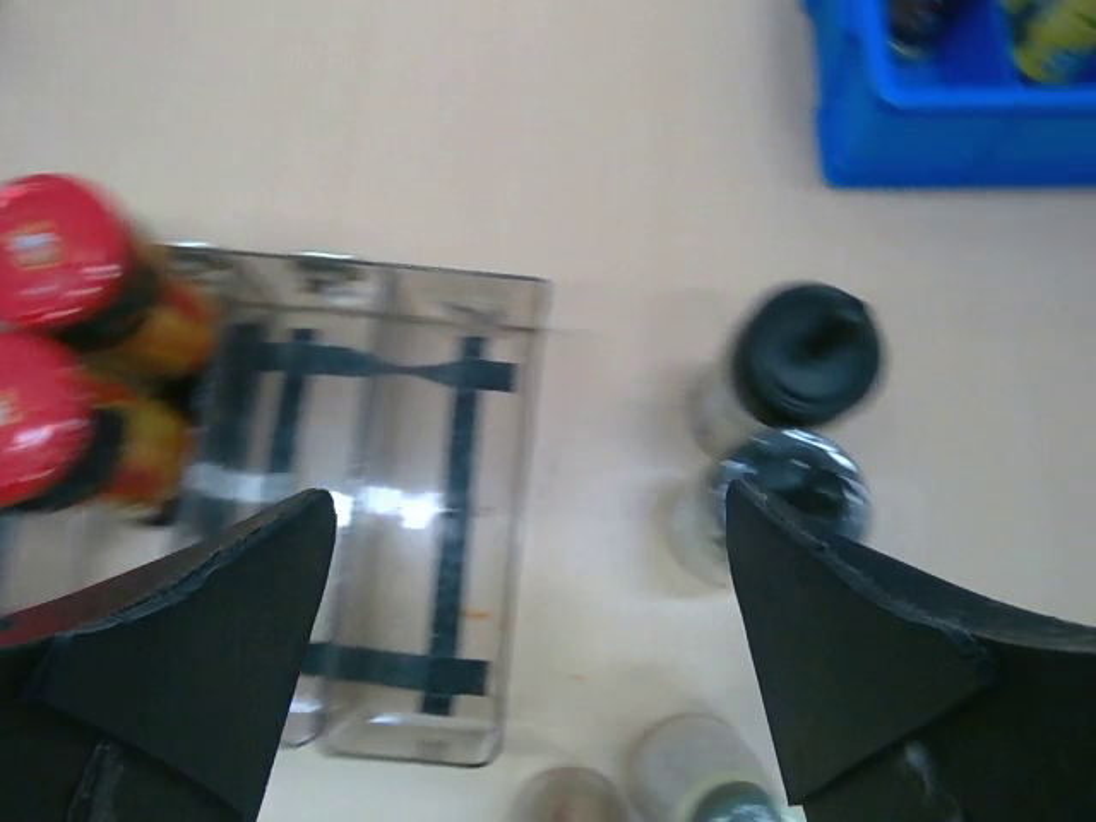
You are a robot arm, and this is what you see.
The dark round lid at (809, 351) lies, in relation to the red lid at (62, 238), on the right side of it in the image.
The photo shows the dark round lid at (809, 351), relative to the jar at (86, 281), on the right.
